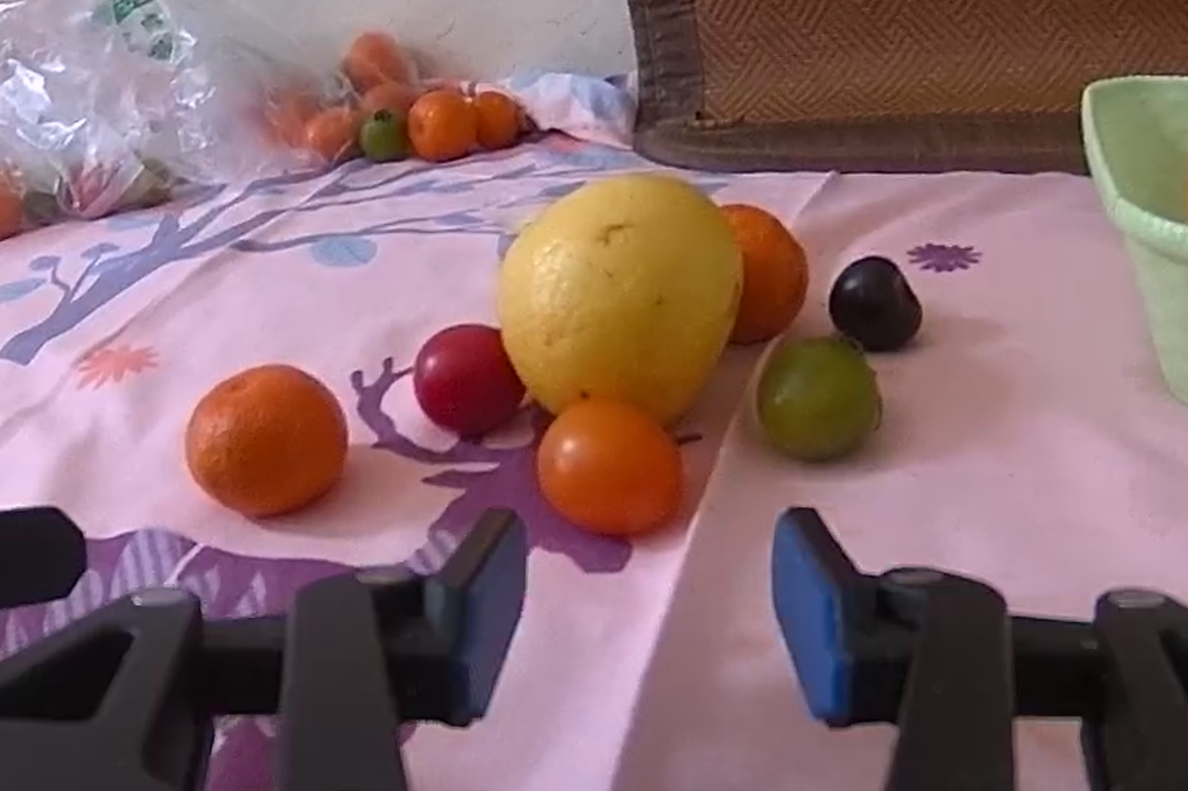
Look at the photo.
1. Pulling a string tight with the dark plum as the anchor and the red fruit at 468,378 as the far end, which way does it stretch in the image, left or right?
left
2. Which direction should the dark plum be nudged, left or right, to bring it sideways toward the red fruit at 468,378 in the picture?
left
